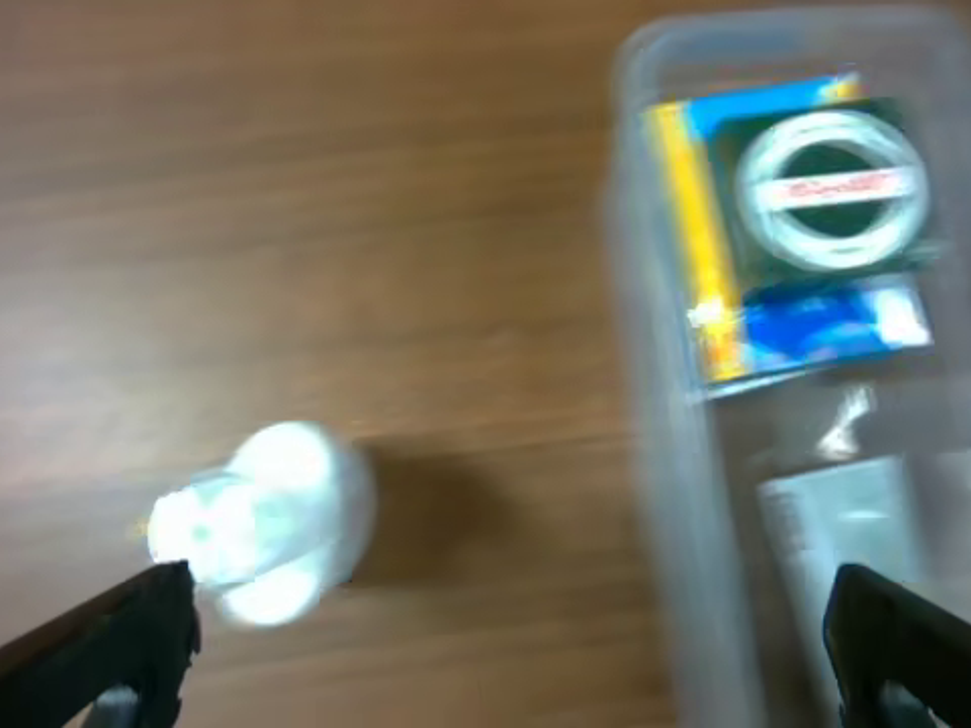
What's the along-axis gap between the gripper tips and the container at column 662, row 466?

18.1cm

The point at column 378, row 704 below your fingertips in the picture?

yes

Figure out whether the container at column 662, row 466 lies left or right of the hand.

right

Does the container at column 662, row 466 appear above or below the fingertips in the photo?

above

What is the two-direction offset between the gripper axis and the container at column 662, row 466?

6.8cm right; 10.2cm down

